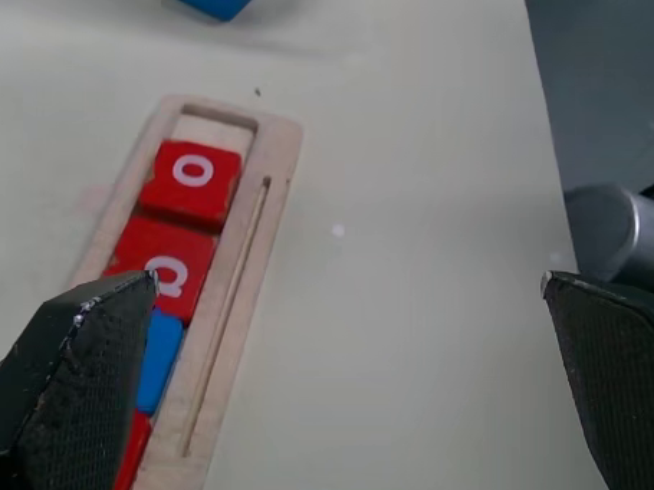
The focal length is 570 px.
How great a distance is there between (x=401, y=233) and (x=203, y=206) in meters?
0.075

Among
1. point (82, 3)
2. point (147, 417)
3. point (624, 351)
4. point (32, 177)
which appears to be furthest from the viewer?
point (82, 3)

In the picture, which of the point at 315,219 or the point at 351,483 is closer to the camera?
the point at 351,483

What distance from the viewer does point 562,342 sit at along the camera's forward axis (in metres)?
0.098

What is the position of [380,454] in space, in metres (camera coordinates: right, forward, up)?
(0.016, 0.175, -0.065)

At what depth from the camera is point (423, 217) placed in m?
0.225

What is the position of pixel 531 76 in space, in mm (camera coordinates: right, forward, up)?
(99, 281, 82)

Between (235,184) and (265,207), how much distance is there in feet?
0.047

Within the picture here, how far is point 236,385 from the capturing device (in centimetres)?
17.9

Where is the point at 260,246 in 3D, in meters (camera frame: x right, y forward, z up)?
(-0.024, 0.204, -0.001)

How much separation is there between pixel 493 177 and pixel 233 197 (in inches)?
4.32

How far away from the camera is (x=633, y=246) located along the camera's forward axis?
14.58 inches

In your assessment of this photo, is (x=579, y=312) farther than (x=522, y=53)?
No

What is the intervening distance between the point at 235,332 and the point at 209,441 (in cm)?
3.6

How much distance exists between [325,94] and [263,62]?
0.032m

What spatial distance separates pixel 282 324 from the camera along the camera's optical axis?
0.193 m

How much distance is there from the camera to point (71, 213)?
20.0 cm

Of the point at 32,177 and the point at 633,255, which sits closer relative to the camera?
the point at 32,177

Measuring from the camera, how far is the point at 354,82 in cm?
25.6

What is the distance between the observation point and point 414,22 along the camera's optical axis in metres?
0.285

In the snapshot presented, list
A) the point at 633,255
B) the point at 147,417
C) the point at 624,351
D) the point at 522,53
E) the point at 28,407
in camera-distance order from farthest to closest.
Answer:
the point at 633,255
the point at 522,53
the point at 147,417
the point at 624,351
the point at 28,407

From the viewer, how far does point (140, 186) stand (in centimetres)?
20.8

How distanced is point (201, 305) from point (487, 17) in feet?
0.713
